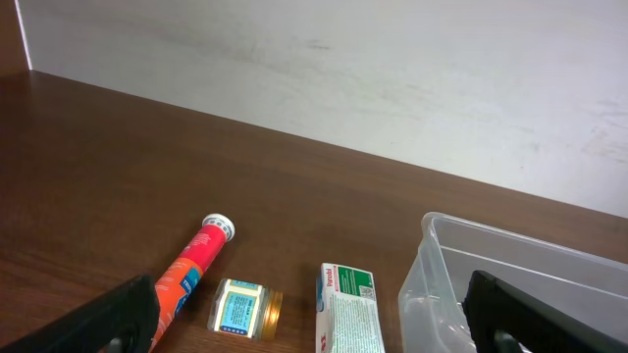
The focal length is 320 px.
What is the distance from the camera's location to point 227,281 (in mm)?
248

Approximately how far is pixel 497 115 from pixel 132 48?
672mm

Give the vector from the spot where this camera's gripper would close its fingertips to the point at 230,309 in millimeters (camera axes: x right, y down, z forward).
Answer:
(-62, 64, 140)

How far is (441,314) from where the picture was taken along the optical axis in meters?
0.21

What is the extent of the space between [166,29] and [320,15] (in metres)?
0.27

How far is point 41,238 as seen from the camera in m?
0.29

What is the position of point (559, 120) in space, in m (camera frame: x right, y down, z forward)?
(0.445, -0.104, 0.572)

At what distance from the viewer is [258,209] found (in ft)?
1.31

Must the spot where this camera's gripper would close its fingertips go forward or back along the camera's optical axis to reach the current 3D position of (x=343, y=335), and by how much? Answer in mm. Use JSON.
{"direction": "forward", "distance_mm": 145}

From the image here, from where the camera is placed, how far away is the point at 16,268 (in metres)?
0.26

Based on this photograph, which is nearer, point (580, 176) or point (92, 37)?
point (92, 37)

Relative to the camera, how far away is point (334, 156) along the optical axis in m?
0.58

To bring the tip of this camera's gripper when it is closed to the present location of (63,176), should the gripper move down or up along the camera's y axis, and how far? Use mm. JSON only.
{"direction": "up", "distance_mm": 35}

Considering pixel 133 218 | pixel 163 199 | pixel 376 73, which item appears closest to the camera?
pixel 133 218

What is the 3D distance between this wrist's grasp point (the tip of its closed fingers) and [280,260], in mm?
249

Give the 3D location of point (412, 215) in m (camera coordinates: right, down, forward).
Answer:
(0.145, 0.056, 0.475)

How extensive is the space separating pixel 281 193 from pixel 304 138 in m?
0.20

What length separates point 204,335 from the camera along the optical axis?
0.812ft

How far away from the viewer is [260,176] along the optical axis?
469 millimetres

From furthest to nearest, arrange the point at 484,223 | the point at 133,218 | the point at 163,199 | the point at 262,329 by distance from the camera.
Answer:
1. the point at 484,223
2. the point at 163,199
3. the point at 133,218
4. the point at 262,329

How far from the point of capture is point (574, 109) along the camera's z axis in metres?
0.56

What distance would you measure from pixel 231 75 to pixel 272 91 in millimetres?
79

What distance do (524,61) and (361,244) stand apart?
0.43 meters

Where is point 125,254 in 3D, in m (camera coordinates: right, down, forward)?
(-0.177, 0.072, 0.294)

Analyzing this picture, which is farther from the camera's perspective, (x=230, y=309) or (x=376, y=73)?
(x=376, y=73)

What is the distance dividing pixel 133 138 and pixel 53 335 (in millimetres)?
476

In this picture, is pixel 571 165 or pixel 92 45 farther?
pixel 571 165
